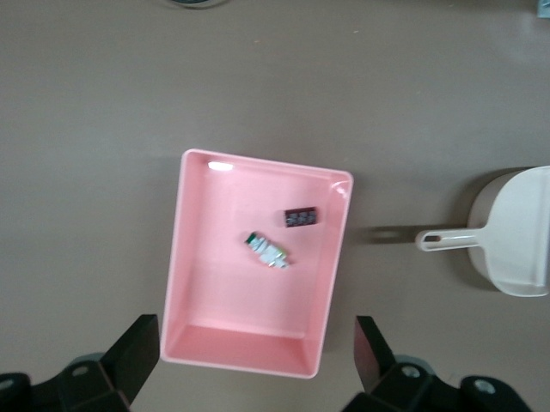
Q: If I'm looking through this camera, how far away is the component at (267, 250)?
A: about 566 mm
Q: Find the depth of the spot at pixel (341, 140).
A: about 568 mm
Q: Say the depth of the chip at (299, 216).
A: about 560 mm
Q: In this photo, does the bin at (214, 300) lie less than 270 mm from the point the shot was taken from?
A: no
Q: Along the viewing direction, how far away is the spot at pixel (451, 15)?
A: about 549 mm
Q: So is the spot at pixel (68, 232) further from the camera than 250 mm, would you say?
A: yes
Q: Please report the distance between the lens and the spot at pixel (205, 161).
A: about 552 mm
